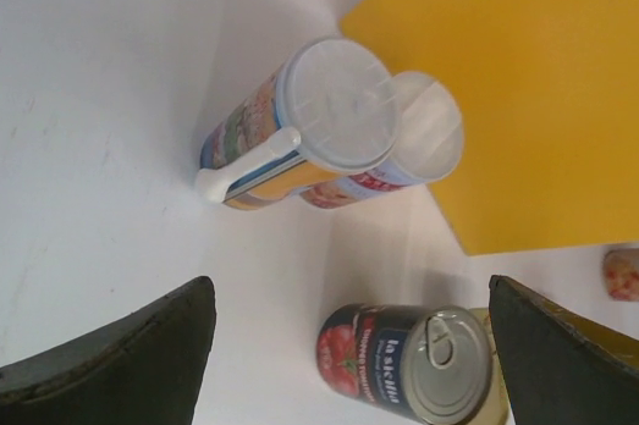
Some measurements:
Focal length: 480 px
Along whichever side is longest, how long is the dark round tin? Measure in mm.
124 mm.
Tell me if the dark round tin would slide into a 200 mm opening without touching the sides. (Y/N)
Y.
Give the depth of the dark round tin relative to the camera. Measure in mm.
278 mm.
